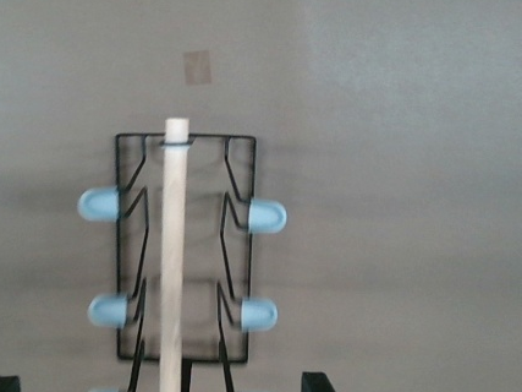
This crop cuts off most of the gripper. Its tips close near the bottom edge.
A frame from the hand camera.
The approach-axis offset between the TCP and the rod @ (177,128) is 0.109 m.
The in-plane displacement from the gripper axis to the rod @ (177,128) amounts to 0.002 m to the right and 0.095 m up.
